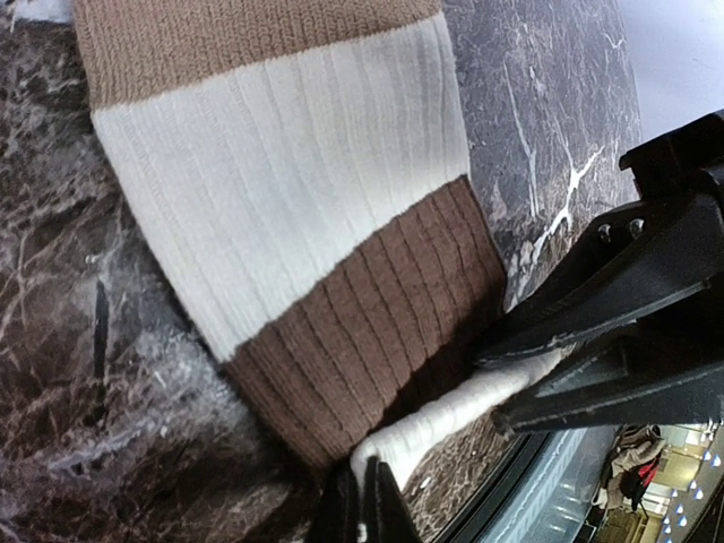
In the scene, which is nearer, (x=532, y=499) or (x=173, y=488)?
(x=173, y=488)

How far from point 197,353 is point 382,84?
0.247 feet

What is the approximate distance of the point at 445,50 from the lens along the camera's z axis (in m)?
0.107

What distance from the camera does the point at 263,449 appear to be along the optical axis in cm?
8.1

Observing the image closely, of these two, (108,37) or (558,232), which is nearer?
(108,37)

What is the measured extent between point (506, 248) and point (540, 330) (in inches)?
2.34

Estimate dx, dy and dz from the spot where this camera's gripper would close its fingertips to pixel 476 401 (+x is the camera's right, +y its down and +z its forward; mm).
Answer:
(33, -15, 13)

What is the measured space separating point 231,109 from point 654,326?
139 millimetres

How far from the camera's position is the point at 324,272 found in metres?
0.084

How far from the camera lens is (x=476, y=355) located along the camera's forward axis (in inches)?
4.24

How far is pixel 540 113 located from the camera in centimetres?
16.3

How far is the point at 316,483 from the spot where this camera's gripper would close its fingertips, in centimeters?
1.2

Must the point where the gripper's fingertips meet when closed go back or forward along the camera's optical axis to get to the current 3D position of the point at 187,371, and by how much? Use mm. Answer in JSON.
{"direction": "back", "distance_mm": 22}

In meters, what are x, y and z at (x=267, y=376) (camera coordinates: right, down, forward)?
(-0.018, 0.021, 0.078)

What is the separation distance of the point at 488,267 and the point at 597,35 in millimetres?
317

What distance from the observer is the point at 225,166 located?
6.8 centimetres

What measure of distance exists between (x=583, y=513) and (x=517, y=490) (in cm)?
42.4

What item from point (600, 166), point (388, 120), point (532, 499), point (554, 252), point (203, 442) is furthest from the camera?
point (600, 166)

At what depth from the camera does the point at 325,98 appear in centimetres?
8.0

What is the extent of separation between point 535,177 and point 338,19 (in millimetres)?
121

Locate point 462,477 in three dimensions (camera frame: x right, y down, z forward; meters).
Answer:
(0.047, 0.088, 0.148)

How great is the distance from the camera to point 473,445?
0.487 ft

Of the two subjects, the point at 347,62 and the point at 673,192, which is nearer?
the point at 347,62

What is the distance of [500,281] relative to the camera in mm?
121

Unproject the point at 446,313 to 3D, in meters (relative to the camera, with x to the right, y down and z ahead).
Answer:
(0.026, 0.011, 0.106)

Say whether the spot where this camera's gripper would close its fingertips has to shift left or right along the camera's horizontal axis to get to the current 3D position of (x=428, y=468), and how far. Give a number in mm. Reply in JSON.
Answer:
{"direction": "right", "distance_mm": 25}

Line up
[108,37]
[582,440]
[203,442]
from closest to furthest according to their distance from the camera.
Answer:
[108,37]
[203,442]
[582,440]
